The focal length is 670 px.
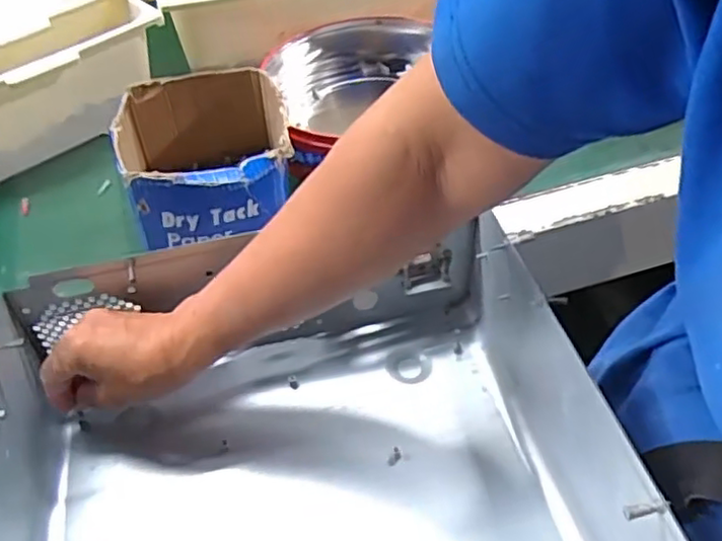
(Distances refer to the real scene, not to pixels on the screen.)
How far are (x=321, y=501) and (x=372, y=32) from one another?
2.035ft

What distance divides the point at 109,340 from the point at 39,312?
0.248 feet

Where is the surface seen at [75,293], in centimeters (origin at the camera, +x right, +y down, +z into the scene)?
(-19.2, 1.5, 44.0)

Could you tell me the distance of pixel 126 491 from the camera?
0.43 metres

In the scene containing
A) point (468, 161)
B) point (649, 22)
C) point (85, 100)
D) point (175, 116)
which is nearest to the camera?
point (649, 22)

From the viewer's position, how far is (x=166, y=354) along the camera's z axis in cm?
40.3

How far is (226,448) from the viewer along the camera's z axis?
450mm

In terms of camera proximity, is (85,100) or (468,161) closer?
(468,161)

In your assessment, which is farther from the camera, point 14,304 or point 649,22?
point 14,304

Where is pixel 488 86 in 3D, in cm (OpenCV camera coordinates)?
(5.1, -7.4, 27.8)

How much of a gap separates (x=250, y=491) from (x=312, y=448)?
5.0cm

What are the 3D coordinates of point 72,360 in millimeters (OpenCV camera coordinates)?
(-179, 56, 406)

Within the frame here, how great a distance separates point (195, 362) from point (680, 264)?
0.26 metres

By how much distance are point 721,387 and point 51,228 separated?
590 millimetres

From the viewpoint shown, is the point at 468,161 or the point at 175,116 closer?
the point at 468,161

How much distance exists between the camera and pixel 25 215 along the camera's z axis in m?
0.65

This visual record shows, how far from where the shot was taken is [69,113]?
0.69 m

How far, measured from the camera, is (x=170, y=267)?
0.44 meters

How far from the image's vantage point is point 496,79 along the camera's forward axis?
274mm

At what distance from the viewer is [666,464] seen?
32.5 centimetres

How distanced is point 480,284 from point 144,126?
336mm

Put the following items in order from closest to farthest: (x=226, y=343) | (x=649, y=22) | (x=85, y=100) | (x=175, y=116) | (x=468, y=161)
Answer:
(x=649, y=22) → (x=468, y=161) → (x=226, y=343) → (x=175, y=116) → (x=85, y=100)

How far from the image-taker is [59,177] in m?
0.70
